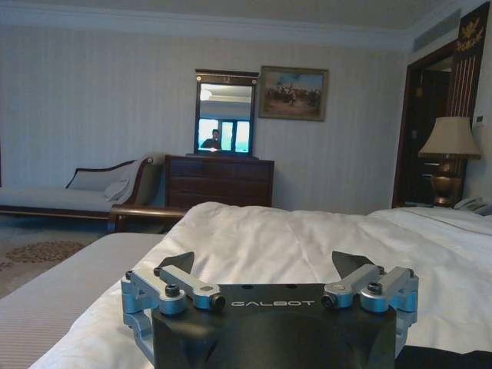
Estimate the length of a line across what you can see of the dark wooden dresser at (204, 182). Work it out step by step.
Actual size ≈ 113.2 cm
Opposite edges: (165, 181), (272, 184)
Size in the image = sqrt((272 - 165)^2 + (184 - 181)^2) = 107 px
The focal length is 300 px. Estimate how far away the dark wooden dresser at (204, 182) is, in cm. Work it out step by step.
Distance = focal length * actual size / size in the image = 300 * 113.2 / 107 = 317.4 cm
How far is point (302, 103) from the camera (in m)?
3.64
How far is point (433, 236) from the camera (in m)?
1.26
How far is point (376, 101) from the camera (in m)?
3.67
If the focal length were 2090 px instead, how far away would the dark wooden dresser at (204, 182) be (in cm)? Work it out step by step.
Distance = focal length * actual size / size in the image = 2090 * 113.2 / 107 = 2211.1 cm
